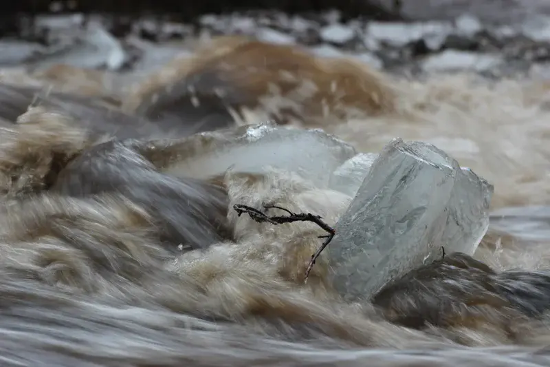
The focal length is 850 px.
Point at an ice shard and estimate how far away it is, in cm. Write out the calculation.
Position in the image: (262, 152)
Endpoints: (170, 148), (355, 152)
Apparent size = sqrt((355 - 170)^2 + (152 - 148)^2) = 185 px
Real size: about 70.8 cm
Distance from the camera = focal length * real size / apparent size = 850 * 70.8 / 185 = 325.3 cm
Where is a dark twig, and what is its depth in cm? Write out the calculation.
Position in the image: (289, 219)
Endpoints: (236, 204), (329, 242)
Apparent size = sqrt((329 - 236)^2 + (242 - 204)^2) = 100 px
Real size: about 29.4 cm
Distance from the camera = focal length * real size / apparent size = 850 * 29.4 / 100 = 249.9 cm
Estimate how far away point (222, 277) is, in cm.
243.7
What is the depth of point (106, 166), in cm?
302.0
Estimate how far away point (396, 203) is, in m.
2.441
